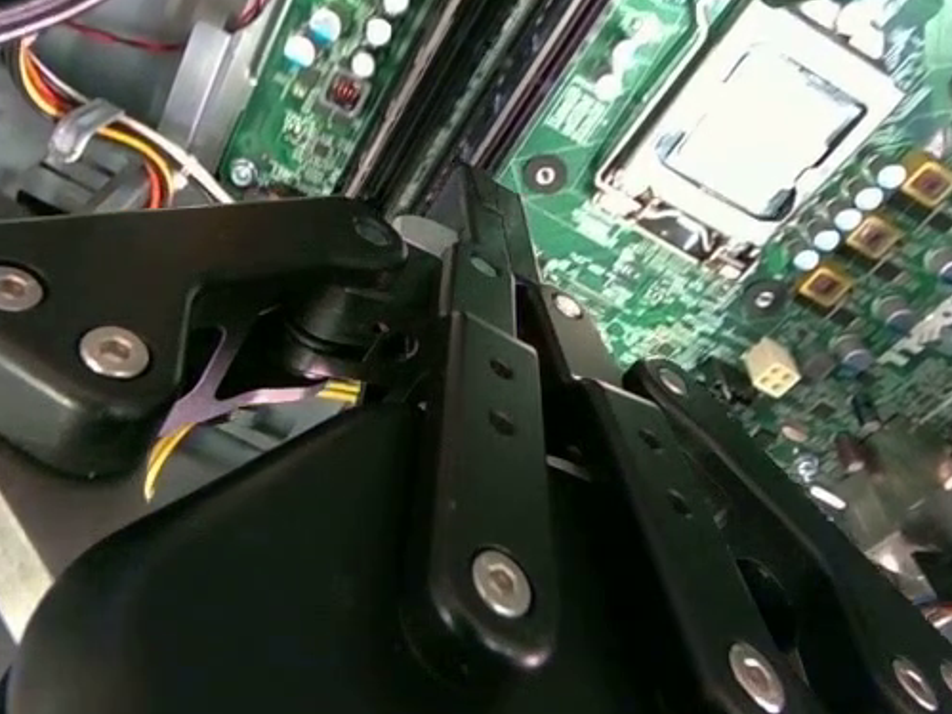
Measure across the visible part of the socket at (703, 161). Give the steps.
Physical size ~ 6.6 cm
Endpoints: (644, 234), (815, 26)
Apparent size = sqrt((815 - 644)**2 + (234 - 26)**2) = 269 px
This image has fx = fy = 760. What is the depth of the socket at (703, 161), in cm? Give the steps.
Depth = focal length * physical size / apparent size = 760 * 6.6 / 269 = 18.6 cm
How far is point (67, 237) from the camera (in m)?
0.09
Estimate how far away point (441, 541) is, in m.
0.07
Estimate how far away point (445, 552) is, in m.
0.06
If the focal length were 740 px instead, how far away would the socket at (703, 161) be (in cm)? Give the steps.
Depth = focal length * physical size / apparent size = 740 * 6.6 / 269 = 18.2 cm
